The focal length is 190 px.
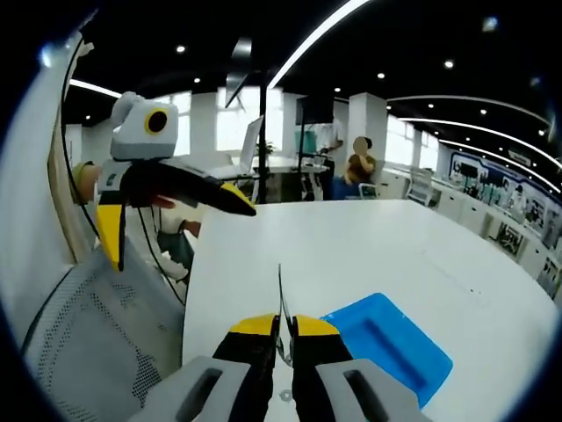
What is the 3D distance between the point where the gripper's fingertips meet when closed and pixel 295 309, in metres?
0.163

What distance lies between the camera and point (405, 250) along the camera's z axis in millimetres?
435

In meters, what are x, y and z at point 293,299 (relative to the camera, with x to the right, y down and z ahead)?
(0.017, 0.124, 0.291)

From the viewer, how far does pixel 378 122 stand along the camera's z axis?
123.41 inches

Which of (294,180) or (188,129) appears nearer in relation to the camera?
(294,180)

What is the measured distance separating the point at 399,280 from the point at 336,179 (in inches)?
74.05

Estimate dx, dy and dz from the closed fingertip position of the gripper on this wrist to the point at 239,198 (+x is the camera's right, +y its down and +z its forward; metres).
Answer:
(-0.051, -0.090, 0.067)

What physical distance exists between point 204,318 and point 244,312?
65mm

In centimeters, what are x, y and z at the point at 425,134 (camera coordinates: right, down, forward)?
(460.5, -293.8, 416.0)

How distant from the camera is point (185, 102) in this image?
304.7 centimetres

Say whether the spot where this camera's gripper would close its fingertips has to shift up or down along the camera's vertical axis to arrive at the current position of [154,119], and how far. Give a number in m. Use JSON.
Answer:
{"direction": "up", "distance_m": 0.168}

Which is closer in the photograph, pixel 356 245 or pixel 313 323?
pixel 313 323

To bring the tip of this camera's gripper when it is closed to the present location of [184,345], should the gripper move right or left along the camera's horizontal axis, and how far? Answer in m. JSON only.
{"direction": "left", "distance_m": 0.139}

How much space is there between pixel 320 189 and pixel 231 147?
2484 millimetres

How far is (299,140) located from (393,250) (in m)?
1.653

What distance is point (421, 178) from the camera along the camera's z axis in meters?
2.096

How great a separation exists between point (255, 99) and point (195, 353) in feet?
14.585

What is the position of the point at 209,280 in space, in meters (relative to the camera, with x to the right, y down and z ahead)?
(-0.141, 0.105, 0.321)

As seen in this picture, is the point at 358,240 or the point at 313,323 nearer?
the point at 313,323

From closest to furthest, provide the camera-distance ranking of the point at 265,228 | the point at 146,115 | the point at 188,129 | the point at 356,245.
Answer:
the point at 146,115 < the point at 356,245 < the point at 265,228 < the point at 188,129

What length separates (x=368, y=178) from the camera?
1.930 metres

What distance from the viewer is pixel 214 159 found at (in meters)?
3.769

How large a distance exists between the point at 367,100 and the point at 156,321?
4236 millimetres

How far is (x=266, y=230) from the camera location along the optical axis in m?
0.519

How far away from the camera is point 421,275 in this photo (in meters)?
0.331

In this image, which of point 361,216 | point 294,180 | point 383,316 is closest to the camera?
point 383,316

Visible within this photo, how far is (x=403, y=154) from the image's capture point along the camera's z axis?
13.996ft
